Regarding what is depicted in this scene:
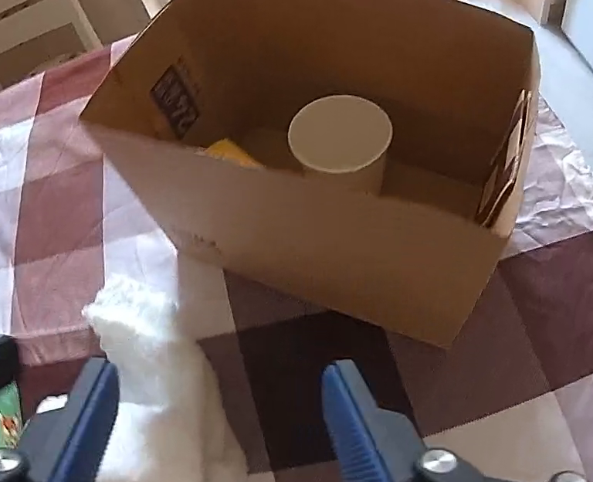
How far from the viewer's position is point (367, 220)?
20.0 centimetres

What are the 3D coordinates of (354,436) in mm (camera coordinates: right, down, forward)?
(13, 41, 95)

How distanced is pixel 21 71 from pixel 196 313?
1115 mm

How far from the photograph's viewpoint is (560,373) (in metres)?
0.274

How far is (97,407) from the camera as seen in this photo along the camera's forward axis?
9.4 cm

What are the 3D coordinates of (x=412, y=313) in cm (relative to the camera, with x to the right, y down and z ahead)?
(6.9, 4.2, 27.1)

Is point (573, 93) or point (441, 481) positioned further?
point (573, 93)

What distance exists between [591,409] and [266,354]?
23.0cm

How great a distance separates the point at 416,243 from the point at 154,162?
0.450ft

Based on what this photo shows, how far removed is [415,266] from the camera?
0.220 metres

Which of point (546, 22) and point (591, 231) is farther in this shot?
point (546, 22)

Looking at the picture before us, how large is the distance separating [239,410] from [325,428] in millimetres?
60

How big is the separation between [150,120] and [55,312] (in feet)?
0.631

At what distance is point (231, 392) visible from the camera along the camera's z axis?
0.312 metres

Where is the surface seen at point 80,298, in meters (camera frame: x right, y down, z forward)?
(-0.182, 0.050, 0.372)

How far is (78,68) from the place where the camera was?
53.6 centimetres

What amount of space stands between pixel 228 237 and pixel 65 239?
207 mm

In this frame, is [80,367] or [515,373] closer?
[515,373]

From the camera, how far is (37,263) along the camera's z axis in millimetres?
401

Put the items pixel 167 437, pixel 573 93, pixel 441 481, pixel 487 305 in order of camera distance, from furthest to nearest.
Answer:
1. pixel 573 93
2. pixel 487 305
3. pixel 167 437
4. pixel 441 481

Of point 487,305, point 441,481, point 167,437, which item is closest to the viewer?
point 441,481

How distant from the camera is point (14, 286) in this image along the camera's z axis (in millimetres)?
393

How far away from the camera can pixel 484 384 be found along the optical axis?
0.282 meters
